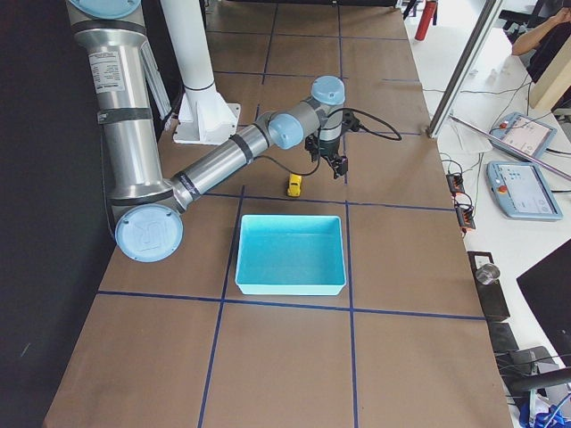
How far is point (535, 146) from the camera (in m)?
1.52
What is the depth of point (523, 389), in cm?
95.1
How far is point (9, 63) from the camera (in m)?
0.72
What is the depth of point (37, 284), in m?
0.90
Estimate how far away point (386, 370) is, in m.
0.91
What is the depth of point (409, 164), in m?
1.35
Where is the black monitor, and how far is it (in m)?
(546, 285), 0.906 m
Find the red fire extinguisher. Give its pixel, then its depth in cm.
(428, 13), 196.1 cm
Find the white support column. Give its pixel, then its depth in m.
(204, 117), 1.371 m
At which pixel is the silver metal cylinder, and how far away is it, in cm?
(489, 273), 109.0 cm
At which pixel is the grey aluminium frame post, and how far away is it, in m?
(487, 14), 1.027 m
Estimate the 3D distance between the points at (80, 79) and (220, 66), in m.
0.90
